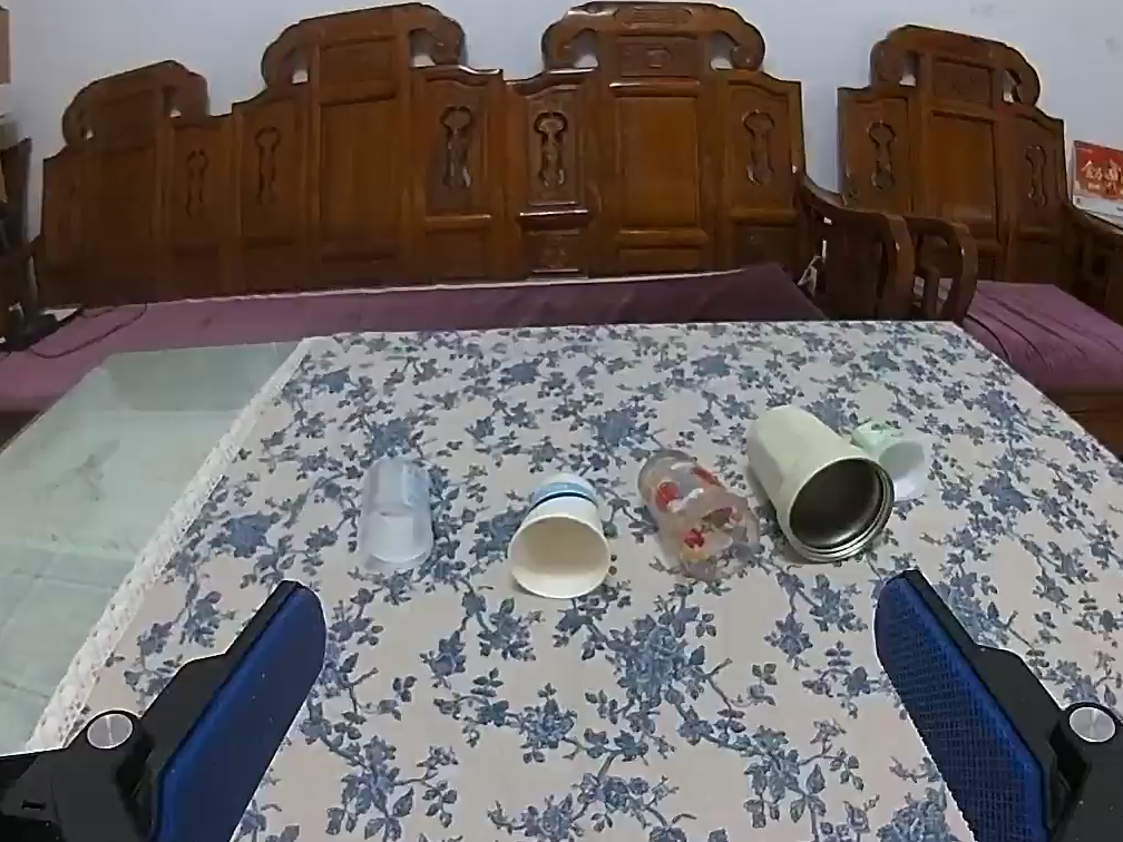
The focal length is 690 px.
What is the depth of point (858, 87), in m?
1.527
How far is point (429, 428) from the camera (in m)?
0.703
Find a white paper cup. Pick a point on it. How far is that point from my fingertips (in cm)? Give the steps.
Where the fingertips would meet: at (601, 567), depth ≈ 13.1 cm
White paper cup: at (557, 555), depth ≈ 47.1 cm
Ahead = object depth - fingertip depth = 47.1 - 13.1 = 34.0 cm
Right of the fingertips ≈ -3.1 cm
Down from the fingertips ≈ 8.2 cm
Total distance = sqrt(ahead^2 + right^2 + down^2) = sqrt(34.0^2 + (-3.1)^2 + 8.2^2) = 35.1 cm
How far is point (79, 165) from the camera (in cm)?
145.4
